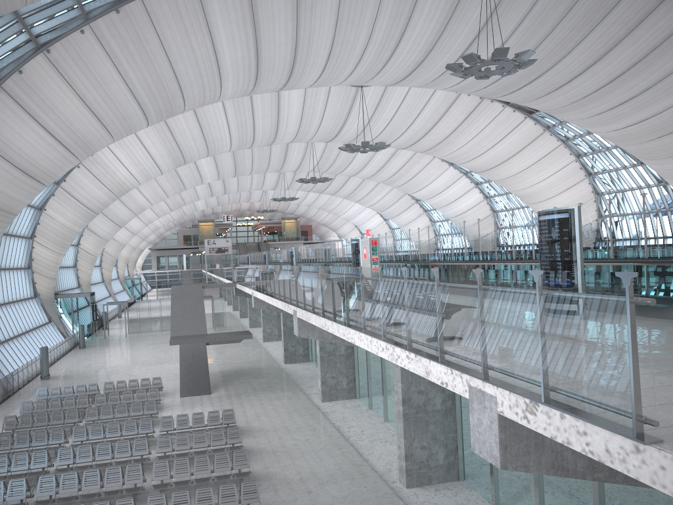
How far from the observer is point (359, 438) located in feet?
66.1

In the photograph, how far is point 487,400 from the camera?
5501 millimetres

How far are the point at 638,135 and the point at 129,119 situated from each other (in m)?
32.2

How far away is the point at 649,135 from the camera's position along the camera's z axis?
38.5 metres

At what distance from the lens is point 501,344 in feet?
17.0

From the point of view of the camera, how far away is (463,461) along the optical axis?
51.9ft

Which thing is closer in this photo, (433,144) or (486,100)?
(486,100)

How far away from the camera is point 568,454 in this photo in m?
5.50

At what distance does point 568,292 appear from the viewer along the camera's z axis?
4.23 metres

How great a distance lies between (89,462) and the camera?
18.7 meters

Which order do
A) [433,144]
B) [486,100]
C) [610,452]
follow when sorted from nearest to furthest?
[610,452] → [486,100] → [433,144]

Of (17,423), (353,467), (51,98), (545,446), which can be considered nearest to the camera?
(545,446)

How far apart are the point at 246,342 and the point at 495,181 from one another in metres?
30.7

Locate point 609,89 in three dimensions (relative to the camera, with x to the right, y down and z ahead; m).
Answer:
(16.60, -9.93, 35.44)

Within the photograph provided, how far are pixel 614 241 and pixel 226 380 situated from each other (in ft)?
74.4

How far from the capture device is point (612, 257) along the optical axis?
12557mm

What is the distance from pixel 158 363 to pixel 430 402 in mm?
25161

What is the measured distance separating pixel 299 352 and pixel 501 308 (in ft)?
101

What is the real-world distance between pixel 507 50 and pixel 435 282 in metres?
20.5

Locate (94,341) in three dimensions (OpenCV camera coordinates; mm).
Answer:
(-20530, 7549, 49405)

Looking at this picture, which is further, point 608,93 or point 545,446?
point 608,93

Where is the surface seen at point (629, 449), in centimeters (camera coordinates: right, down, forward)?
(188, 126, 373)

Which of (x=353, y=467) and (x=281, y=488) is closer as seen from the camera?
(x=281, y=488)
